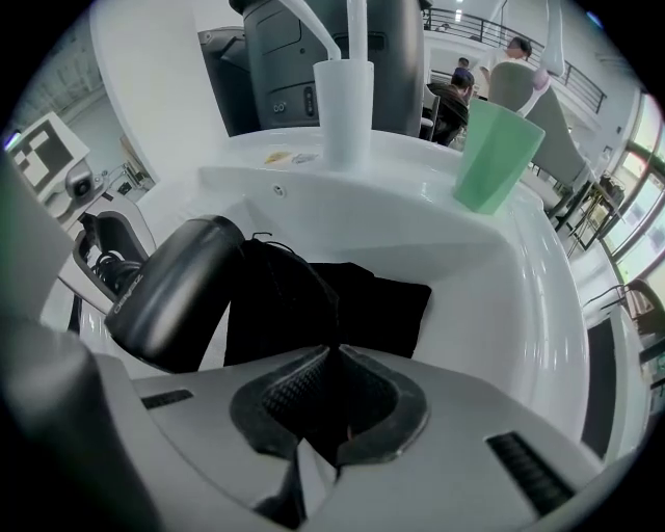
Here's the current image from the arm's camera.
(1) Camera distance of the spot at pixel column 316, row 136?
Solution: about 20.4cm
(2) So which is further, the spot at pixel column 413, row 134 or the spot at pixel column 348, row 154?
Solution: the spot at pixel column 413, row 134
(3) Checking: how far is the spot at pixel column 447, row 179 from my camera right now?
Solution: about 14.4cm
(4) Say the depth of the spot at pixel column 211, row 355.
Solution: about 18.2cm
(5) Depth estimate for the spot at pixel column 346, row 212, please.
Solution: about 18.1cm
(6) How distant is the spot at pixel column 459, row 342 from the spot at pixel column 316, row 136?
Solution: about 33.5cm
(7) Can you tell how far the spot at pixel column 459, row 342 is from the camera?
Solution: about 13.0cm
